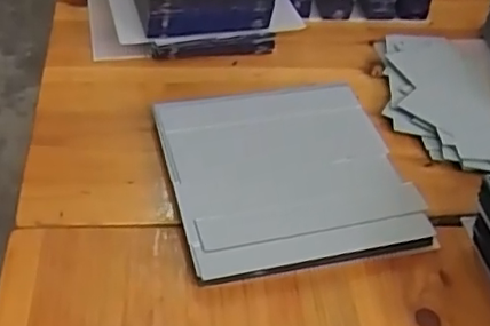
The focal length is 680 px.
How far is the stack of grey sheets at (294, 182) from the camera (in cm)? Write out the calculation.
Endpoints: (181, 223), (413, 184)
True size ≈ 16.4 cm
Size in the image = √((413 - 181)² + (223 - 184)²) = 235 px
Distance from the camera = focal length · true size / size in the image = 680 · 16.4 / 235 = 47.5 cm
